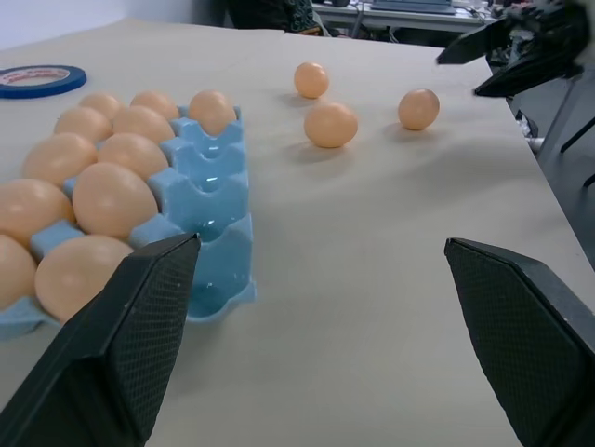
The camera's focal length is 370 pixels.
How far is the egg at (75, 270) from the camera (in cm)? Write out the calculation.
True size ≈ 3.7 cm
Edge pixels: (41, 305), (109, 237)
Apparent size = √((109 - 41)² + (305 - 237)²) = 96 px
Depth = focal length × true size / apparent size = 370 × 3.7 / 96 = 14.3 cm
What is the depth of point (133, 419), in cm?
6.4
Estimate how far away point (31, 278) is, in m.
0.157
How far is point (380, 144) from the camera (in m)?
0.349
